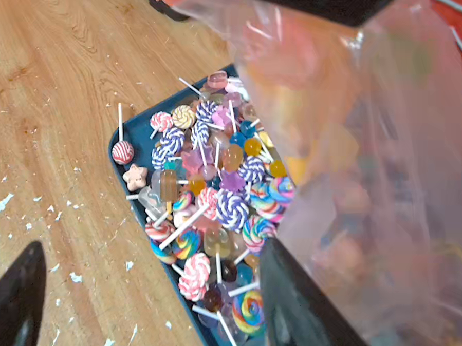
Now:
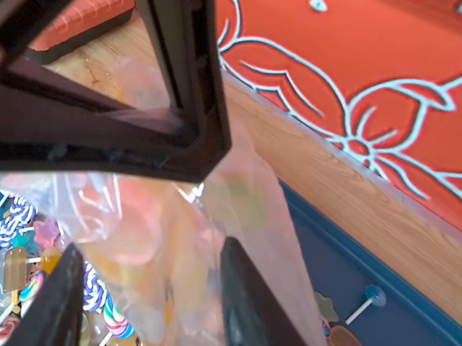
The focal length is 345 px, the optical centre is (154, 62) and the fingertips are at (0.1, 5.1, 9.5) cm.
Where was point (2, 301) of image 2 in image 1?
[159, 208]
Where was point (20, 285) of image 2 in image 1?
[173, 199]
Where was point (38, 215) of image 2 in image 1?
[183, 148]
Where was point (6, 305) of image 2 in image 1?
[162, 212]
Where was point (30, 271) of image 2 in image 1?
[179, 191]
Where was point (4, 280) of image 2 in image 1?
[160, 193]
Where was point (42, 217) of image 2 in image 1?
[187, 149]
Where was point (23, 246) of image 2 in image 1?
[173, 170]
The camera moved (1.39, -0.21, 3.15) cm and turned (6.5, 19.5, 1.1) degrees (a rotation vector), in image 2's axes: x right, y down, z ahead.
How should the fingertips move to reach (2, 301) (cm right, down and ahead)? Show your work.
Match in image 1: (159, 208)
Lens distortion: small
Without the rotation = (159, 208) rotated by (-6.5, -19.5, -1.1) degrees = (38, 268)
Shift in x = 38 - 2 = 36 px
Pixels from centre = 38 - 154 = -116 px
Depth = (focal length × move right - pixels from centre × move ahead) / shift = (345 × 1.39 - (-116) × 3.15) / 36 = (479.55 - (-365.4)) / 36 = 844.95 / 36 = 23.5 cm
Right of the camera ≈ -10.3 cm
Down from the camera ≈ 15.2 cm
Offset = (right, down, depth) - fingertips = (-10.3, 15.2, 23.5) - (0.1, 5.1, 9.5) = (-10.4, 10.1, 14.0) cm
Is that point where the fingertips would close? no
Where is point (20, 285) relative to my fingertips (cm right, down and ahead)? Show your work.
Match in image 1: (173, 199)
Lens distortion: small
Without the rotation = (173, 199) rotated by (-6.5, -19.5, -1.1) degrees = (54, 254)
Shift in x = 54 - 20 = 34 px
Pixels from centre = 54 - 154 = -100 px
Depth = (focal length × move right - pixels from centre × move ahead) / shift = (345 × 1.39 - (-100) × 3.15) / 34 = (479.55 - (-315)) / 34 = 794.55 / 34 = 23.4 cm
Right of the camera ≈ -9.1 cm
Down from the camera ≈ 14.1 cm
Offset = (right, down, depth) - fingertips = (-9.1, 14.1, 23.4) - (0.1, 5.1, 9.5) = (-9.2, 9.0, 13.9) cm
Is that point where the fingertips would close? no
